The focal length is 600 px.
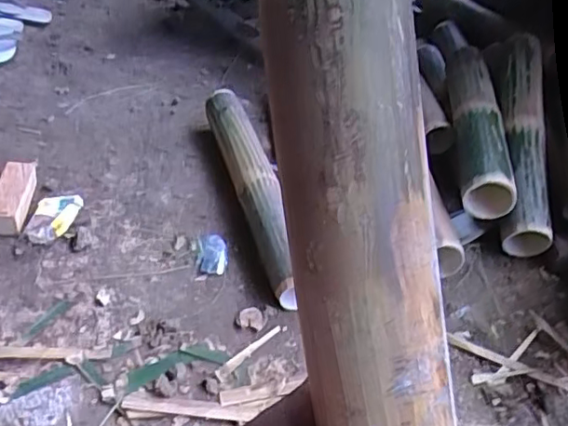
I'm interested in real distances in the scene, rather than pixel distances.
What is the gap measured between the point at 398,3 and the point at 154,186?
0.86 metres

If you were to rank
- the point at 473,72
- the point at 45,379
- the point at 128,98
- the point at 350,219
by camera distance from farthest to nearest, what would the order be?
1. the point at 128,98
2. the point at 473,72
3. the point at 45,379
4. the point at 350,219

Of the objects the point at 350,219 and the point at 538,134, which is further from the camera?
the point at 538,134

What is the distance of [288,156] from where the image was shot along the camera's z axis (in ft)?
0.89

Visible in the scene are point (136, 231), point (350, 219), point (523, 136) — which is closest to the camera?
point (350, 219)

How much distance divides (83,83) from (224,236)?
722 millimetres

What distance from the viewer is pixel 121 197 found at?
1.04m

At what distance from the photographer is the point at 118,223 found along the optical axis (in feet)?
3.22

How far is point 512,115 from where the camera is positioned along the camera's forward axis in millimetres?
1129

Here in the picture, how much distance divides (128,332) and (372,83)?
25.48 inches

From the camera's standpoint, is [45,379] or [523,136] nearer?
[45,379]

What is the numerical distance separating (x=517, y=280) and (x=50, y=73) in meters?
1.20

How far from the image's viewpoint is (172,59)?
66.26 inches

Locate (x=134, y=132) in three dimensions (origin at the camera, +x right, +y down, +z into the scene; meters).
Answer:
(-0.310, -0.167, 1.245)

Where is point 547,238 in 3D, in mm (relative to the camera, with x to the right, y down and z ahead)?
(412, 40, 937)

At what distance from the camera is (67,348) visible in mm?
772

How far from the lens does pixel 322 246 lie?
256mm

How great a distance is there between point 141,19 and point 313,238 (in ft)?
7.09

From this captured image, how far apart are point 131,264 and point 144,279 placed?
0.05 meters

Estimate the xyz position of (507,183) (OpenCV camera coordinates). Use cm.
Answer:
(33.4, -4.4, 90.1)

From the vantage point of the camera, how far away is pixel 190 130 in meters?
1.20

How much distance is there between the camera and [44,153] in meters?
1.13

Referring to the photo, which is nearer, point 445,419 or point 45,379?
point 445,419
